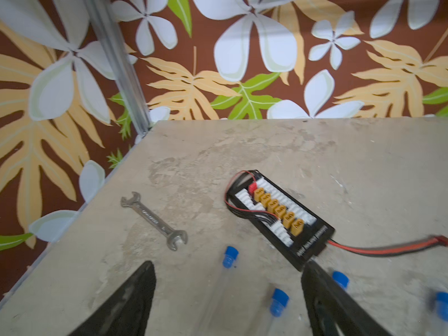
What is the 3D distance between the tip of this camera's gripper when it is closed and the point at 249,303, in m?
0.140

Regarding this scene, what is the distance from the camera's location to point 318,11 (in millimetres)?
357

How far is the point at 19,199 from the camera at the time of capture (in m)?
0.290

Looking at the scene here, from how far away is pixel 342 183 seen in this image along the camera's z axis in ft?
1.009

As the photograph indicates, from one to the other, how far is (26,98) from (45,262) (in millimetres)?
229

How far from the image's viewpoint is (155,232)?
280 mm

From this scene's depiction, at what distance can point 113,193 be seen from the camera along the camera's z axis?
34.7cm

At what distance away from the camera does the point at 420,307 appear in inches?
7.21

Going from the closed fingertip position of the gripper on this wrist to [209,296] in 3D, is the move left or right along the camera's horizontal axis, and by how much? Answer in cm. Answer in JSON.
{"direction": "left", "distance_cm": 2.0}

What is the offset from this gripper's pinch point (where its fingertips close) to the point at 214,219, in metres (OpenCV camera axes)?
(-0.017, 0.023, 0.188)

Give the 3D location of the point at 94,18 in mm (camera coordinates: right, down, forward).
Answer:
(-273, -296, 403)

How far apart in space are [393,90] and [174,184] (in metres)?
0.521

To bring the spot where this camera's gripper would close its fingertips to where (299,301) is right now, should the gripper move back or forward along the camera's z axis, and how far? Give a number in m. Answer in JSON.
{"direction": "forward", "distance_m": 0.103}

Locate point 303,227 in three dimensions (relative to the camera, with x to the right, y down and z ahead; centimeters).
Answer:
(10.5, 7.2, 24.3)

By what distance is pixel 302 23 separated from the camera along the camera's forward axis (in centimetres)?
37.3

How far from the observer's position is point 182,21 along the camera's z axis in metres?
0.406

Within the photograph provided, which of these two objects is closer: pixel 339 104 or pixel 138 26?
pixel 138 26

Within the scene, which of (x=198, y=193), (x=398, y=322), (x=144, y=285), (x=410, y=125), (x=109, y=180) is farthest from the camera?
(x=410, y=125)

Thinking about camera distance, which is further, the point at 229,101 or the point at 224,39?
the point at 229,101

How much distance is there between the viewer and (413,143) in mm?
358

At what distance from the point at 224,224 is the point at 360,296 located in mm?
173

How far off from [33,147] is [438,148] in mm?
704

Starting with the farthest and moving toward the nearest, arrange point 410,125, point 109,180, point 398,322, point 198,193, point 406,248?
1. point 410,125
2. point 109,180
3. point 198,193
4. point 406,248
5. point 398,322

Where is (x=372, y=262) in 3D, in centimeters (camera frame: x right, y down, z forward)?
(17.4, 10.4, 21.7)

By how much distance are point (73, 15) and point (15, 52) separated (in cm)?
14.5

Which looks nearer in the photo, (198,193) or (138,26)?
(198,193)

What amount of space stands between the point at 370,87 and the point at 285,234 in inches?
15.94
